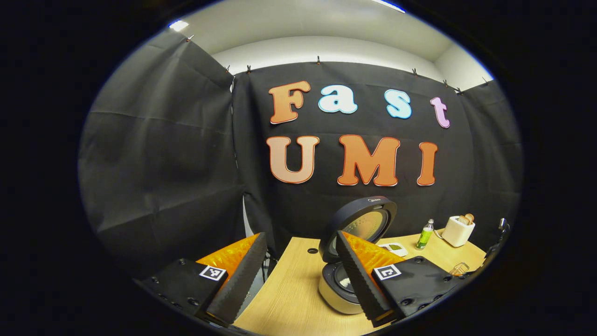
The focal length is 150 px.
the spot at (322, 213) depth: 0.899m.
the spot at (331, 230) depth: 0.316m.
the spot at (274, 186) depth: 0.993m.
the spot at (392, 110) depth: 0.727m.
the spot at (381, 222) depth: 0.379m.
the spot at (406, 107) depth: 0.695m.
